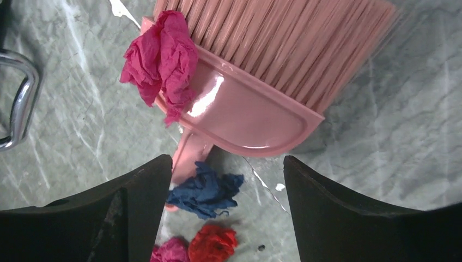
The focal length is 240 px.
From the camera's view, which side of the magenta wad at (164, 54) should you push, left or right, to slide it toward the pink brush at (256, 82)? left
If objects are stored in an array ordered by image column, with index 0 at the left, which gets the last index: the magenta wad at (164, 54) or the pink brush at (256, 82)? the pink brush
